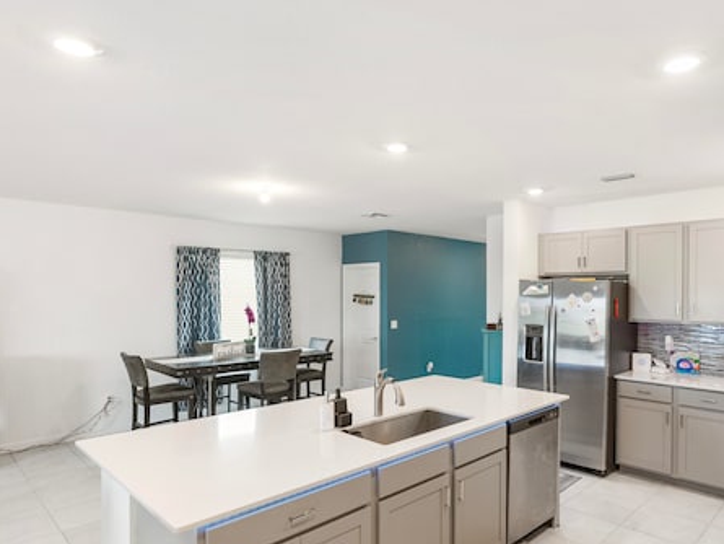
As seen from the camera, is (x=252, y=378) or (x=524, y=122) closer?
(x=524, y=122)

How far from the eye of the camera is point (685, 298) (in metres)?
3.87

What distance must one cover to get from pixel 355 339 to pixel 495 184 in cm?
402

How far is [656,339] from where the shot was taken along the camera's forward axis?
4.26 metres

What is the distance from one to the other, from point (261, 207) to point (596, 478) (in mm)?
4146

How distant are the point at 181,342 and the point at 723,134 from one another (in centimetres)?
564

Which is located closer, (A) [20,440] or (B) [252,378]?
(A) [20,440]

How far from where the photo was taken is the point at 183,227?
6.23 metres

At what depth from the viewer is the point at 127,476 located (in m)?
1.88

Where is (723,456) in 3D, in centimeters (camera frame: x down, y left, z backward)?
(138, -271, -338)

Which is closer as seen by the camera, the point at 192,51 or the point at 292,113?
the point at 192,51

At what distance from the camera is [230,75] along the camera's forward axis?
220cm

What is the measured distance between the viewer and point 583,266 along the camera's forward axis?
4.57 m

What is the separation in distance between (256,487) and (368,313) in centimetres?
559

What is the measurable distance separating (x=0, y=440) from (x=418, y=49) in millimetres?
5417

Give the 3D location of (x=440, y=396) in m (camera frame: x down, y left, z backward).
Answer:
(0.82, -0.52, -3.17)

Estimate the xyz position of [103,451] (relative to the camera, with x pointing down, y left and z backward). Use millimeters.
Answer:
(760, 1073, -2171)

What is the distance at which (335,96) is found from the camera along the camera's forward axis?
2369mm

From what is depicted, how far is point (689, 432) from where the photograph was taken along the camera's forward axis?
3.56 metres

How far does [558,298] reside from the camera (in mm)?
4303

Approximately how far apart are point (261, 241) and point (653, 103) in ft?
17.6

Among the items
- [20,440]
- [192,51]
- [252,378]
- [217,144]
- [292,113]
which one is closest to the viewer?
[192,51]

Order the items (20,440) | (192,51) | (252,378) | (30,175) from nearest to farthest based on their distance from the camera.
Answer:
1. (192,51)
2. (30,175)
3. (20,440)
4. (252,378)
